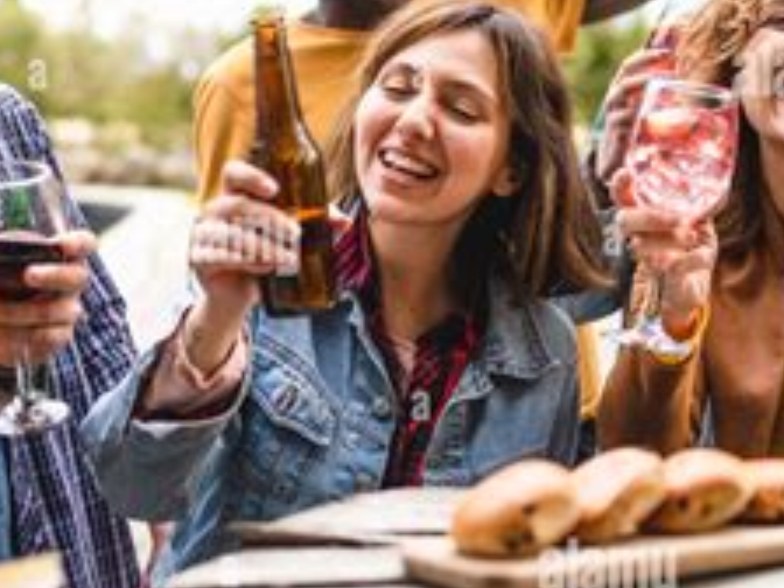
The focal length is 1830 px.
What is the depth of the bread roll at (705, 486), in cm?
157.2
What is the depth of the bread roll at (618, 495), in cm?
153.4
